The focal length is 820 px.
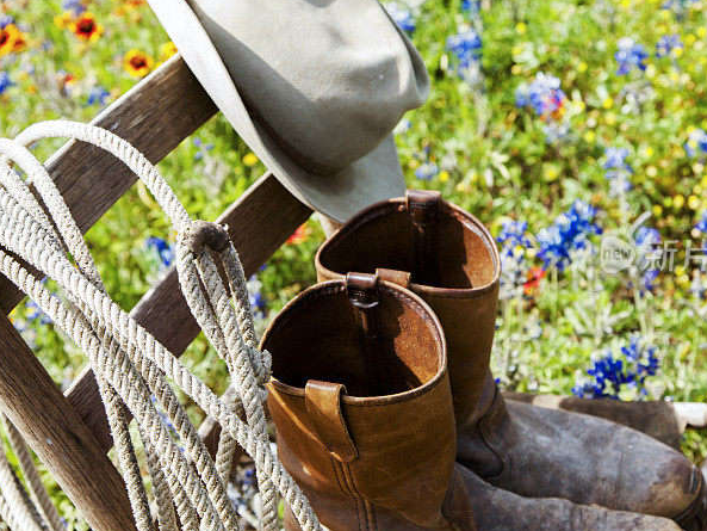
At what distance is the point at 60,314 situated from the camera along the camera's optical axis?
45.6 inches

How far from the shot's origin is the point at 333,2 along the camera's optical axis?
68.4 inches

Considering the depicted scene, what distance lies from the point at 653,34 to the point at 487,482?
2287 mm

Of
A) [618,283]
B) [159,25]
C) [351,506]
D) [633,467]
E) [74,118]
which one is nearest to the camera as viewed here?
[351,506]

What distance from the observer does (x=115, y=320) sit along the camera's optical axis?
1.09 m

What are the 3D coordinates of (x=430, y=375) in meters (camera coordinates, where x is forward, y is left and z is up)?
(1.43, -0.13, -0.19)

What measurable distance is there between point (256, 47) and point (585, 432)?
1092 mm

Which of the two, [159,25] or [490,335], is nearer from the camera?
[490,335]

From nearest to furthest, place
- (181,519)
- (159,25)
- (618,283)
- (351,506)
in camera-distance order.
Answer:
(181,519)
(351,506)
(618,283)
(159,25)

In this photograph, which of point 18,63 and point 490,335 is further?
point 18,63

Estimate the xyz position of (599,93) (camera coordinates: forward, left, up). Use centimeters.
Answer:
(302, -91, 64)

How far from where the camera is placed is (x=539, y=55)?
322cm

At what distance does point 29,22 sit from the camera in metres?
4.02

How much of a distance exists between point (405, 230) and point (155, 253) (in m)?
1.02

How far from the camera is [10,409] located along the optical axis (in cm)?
131

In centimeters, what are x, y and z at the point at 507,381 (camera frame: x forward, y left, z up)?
(230, -43, -32)

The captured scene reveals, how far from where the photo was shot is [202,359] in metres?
2.58

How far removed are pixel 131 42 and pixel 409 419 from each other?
2866 millimetres

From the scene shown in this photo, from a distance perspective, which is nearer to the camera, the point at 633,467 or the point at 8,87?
the point at 633,467

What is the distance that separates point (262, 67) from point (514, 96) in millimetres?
1781

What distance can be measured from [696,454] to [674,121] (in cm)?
127

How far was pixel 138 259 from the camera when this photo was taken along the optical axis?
110 inches

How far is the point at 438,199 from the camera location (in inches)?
65.0
